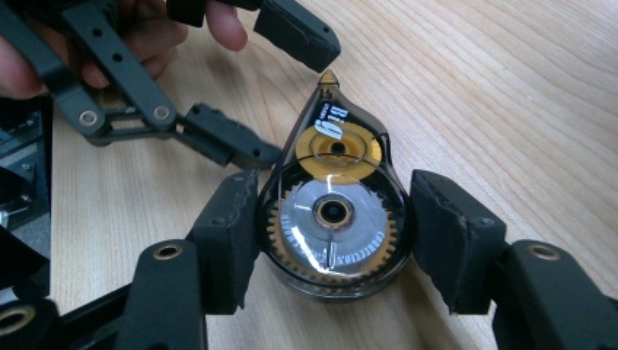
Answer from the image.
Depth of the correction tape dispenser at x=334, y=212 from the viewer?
approximately 8.5 cm
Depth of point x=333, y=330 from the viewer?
approximately 10.7 cm
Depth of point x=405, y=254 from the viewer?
approximately 8.0 cm
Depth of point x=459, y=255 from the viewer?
approximately 6.8 cm
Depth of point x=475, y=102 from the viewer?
approximately 13.9 cm
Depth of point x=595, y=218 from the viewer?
approximately 10.7 cm
